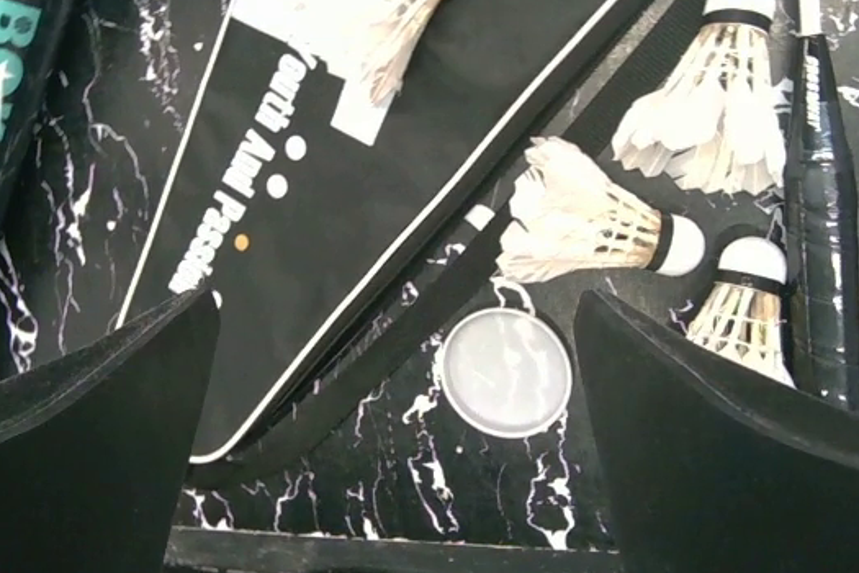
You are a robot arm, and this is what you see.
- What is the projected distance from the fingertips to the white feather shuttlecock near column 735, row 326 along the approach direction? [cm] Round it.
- ~7 centimetres
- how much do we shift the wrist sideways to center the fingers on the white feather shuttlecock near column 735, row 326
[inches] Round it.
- Right 5 inches
